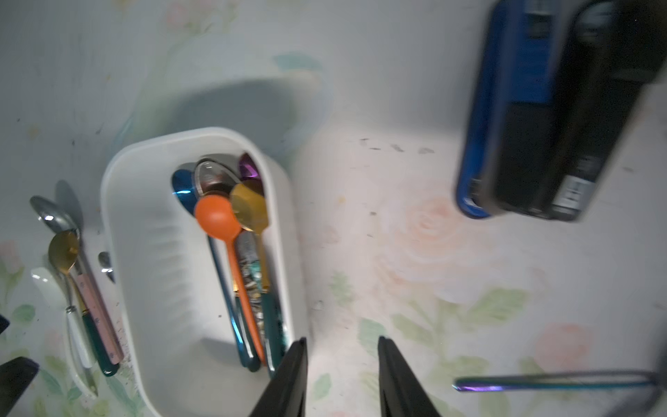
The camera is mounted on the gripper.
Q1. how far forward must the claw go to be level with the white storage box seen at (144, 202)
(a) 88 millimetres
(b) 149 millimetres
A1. (b) 149 millimetres

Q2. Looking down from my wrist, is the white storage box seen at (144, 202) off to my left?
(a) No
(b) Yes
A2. (b) Yes

